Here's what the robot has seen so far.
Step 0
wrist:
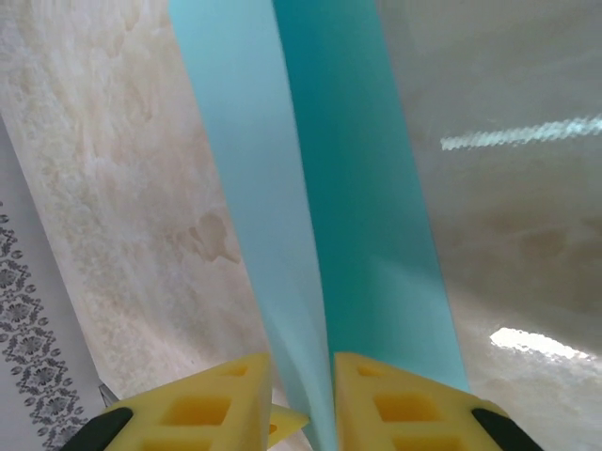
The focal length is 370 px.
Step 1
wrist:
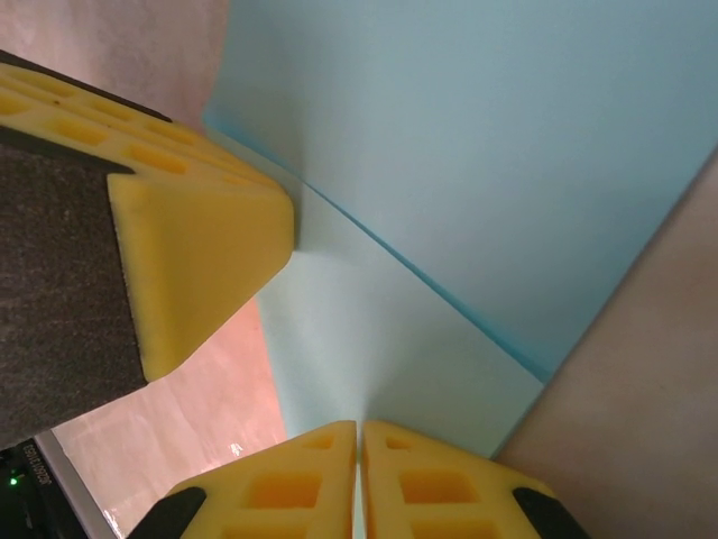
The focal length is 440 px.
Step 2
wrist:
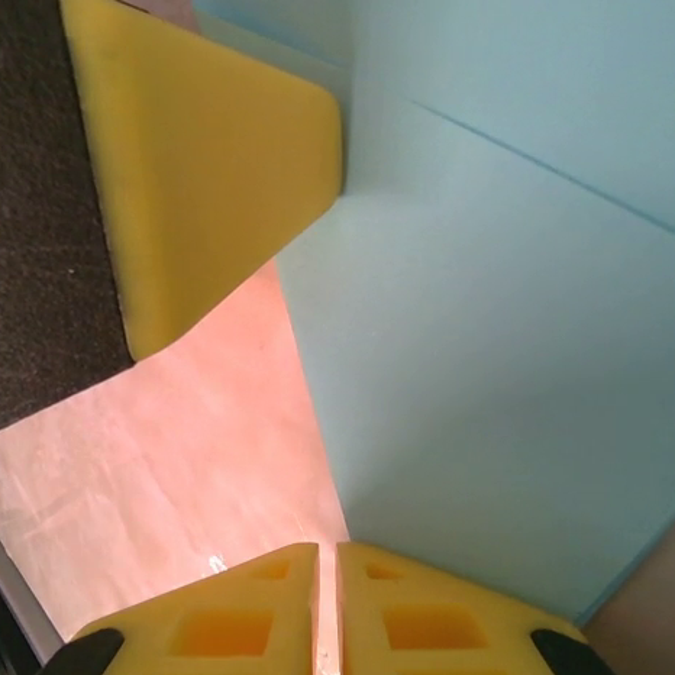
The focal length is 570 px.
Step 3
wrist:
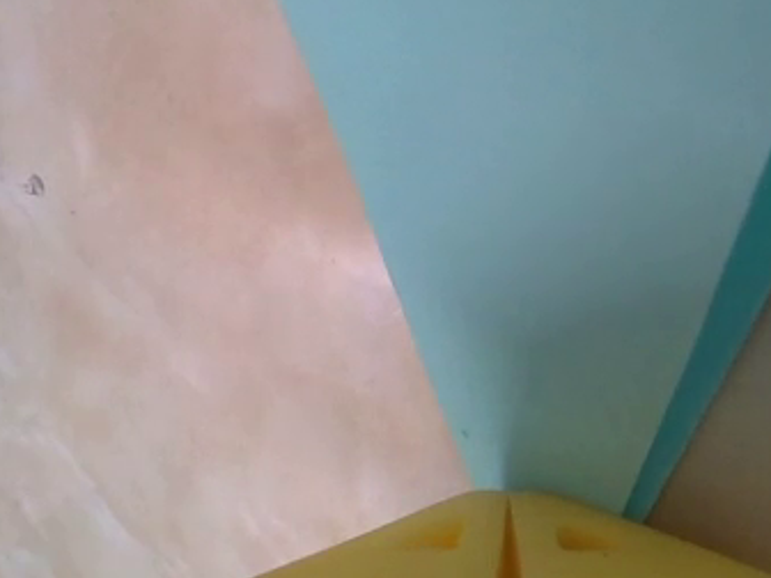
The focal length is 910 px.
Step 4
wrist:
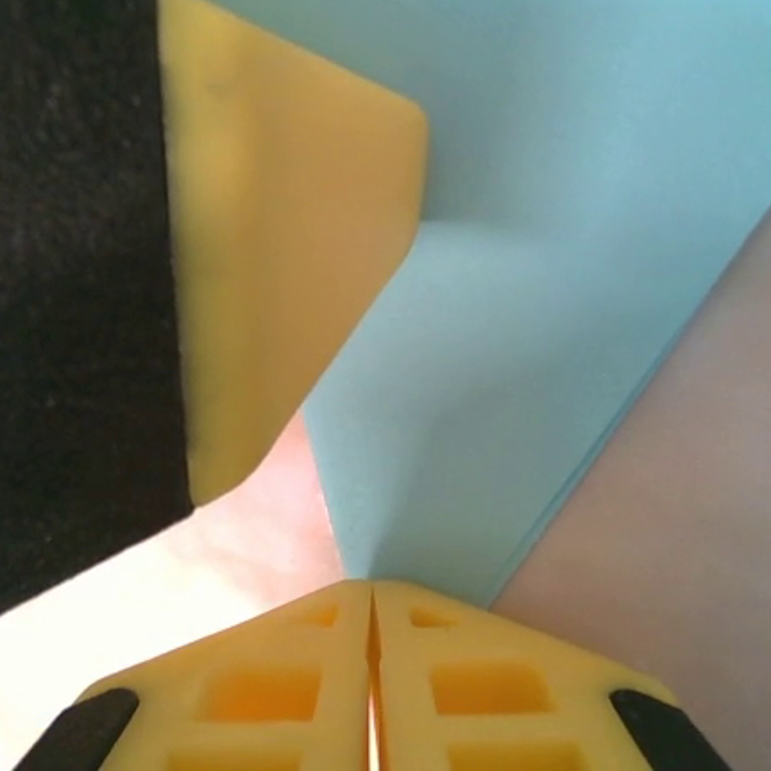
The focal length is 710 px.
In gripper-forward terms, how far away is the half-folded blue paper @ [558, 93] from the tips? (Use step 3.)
0.6 centimeters
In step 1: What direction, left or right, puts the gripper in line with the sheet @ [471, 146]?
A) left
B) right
B
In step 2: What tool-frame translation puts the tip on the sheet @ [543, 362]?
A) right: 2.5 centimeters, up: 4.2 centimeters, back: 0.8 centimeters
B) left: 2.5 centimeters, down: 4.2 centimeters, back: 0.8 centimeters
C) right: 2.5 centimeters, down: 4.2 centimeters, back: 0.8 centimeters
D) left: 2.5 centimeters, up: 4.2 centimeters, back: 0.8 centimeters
A
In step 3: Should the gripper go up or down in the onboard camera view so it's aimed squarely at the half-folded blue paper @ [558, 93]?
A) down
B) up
B
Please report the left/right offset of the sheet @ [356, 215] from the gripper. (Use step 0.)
right: 1.8 centimeters
